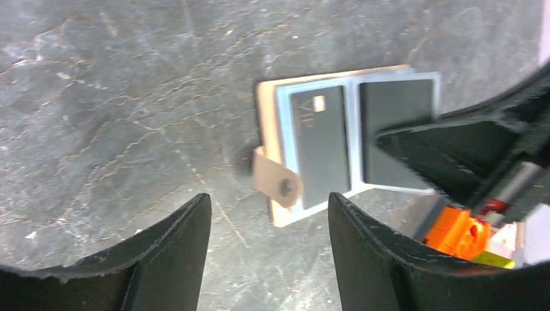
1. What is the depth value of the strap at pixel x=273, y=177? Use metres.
0.190 m.
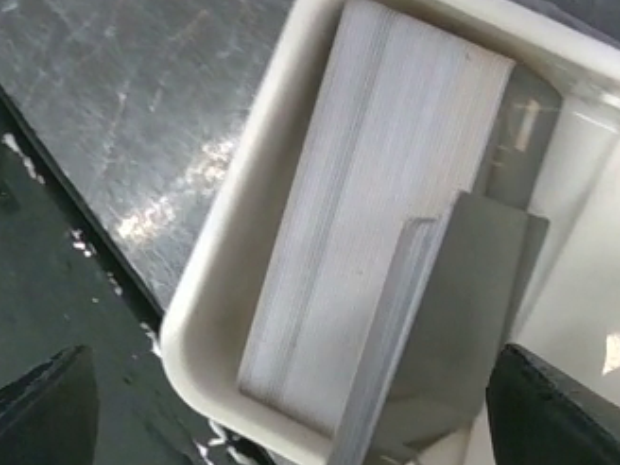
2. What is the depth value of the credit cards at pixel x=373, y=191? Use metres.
0.163 m.
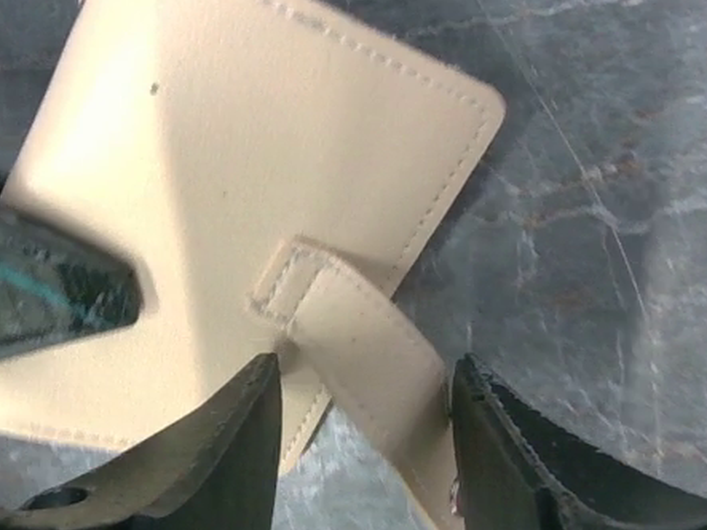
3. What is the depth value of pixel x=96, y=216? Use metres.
0.130 m.
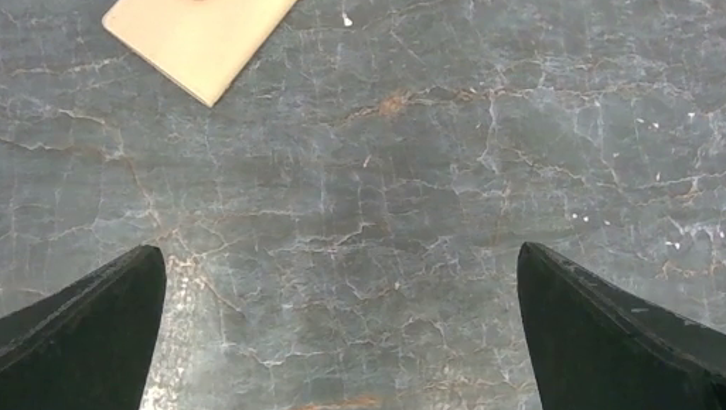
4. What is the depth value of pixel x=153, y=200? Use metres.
0.331 m.
